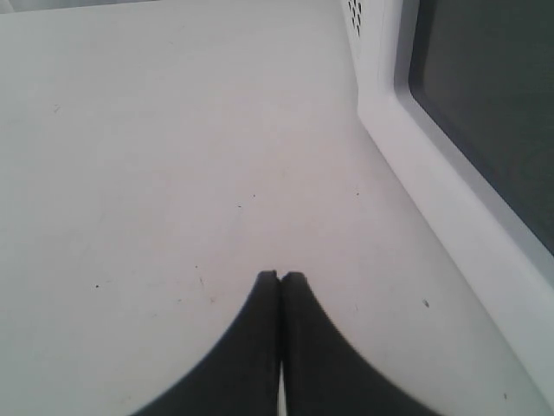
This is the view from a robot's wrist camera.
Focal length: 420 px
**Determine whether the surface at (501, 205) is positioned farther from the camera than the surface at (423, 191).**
no

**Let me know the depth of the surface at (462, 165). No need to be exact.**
I'd estimate 24 cm.

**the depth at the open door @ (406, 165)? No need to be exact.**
I'd say 30 cm.

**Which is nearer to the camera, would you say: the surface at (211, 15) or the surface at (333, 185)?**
That's the surface at (333, 185).

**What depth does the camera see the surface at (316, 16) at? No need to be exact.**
60 cm, roughly.

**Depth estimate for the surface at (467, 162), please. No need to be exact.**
24 cm from the camera.

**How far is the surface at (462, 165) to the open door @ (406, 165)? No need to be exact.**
I'd say 6 cm.

